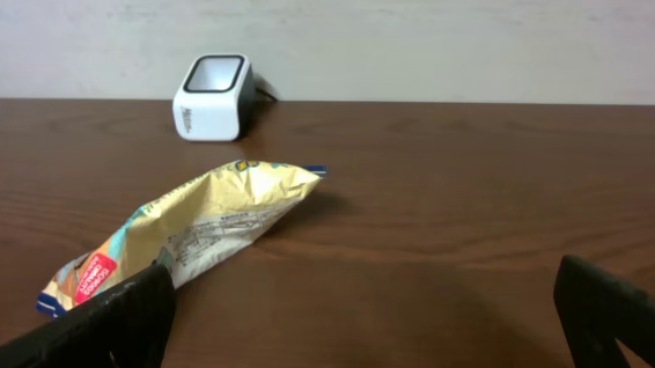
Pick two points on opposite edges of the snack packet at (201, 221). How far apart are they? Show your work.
Physical span ≈ 21.0 cm
Endpoints: (48, 313), (294, 166)
Apparent span = √((294 − 48)² + (313 − 166)²) = 287 px
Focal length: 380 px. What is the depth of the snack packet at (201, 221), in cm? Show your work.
Depth = focal length × physical span / apparent span = 380 × 21.0 / 287 = 27.8 cm
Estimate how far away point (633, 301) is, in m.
0.07
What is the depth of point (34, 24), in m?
0.60
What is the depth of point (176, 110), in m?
0.49
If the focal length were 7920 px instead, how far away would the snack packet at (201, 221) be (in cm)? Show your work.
Depth = focal length × physical span / apparent span = 7920 × 21.0 / 287 = 579.5 cm
